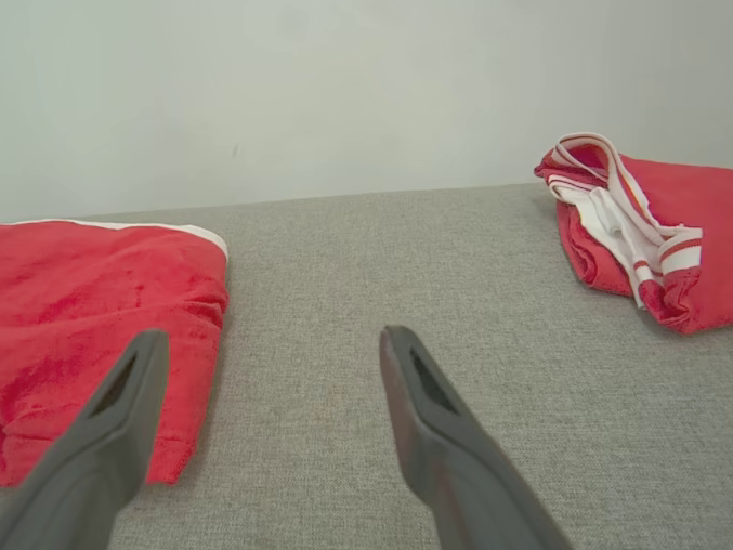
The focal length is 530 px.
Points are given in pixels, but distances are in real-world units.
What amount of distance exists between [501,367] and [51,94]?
2.018 ft

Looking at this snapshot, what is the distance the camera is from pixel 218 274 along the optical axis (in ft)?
0.961

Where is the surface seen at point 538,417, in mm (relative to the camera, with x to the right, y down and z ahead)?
(72, 60, 231)

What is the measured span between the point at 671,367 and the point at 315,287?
182mm

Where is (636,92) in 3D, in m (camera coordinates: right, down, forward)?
(0.284, -0.192, 0.629)

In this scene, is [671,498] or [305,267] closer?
[671,498]

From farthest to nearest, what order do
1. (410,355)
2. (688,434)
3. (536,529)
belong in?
(688,434)
(410,355)
(536,529)

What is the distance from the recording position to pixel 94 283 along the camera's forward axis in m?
0.252

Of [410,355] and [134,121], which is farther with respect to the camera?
[134,121]

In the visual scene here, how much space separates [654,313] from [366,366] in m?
0.141

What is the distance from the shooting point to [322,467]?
209mm

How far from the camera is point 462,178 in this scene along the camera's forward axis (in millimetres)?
665

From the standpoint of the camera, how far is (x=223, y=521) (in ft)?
0.617

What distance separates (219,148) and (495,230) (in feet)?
1.271

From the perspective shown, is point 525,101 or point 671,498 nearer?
point 671,498

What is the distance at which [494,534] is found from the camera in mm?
69

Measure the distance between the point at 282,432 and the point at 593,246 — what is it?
0.702 ft

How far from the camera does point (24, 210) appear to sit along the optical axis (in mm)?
659

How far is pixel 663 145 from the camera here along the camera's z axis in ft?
2.144

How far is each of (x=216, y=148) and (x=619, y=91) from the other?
17.74 inches

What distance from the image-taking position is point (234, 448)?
0.215m

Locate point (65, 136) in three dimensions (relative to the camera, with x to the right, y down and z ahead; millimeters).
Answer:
(-369, -172, 629)

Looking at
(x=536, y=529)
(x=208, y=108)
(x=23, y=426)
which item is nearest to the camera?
(x=536, y=529)
